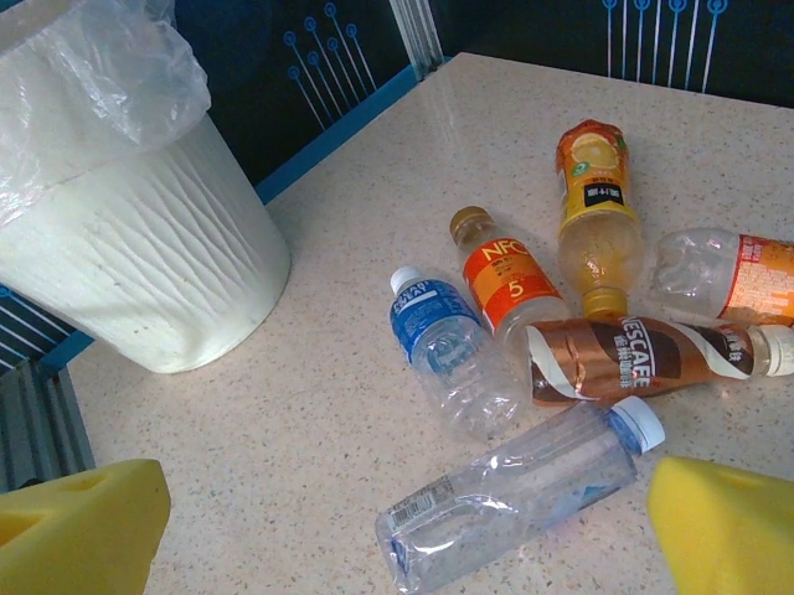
To bring the blue-labelled bottle at (434, 329) into the middle of the view after focusing on the orange juice bottle at (596, 198), should I tell the operator to pan left or right?
1. left
2. right
Answer: 1
Plotting raw top-origin pixel (x, y) centers on a standard y-up chart, which point sits nearer the chart's top, the orange juice bottle at (596, 198) or the blue-labelled bottle at (434, 329)?
1. the orange juice bottle
2. the blue-labelled bottle
Answer: 2
If a card slides sideways across the lens and the orange juice bottle at (596, 198) is still visible after the blue-labelled bottle at (434, 329) is hidden, which side did the card come from, left or right?
1. left
2. right
Answer: 1
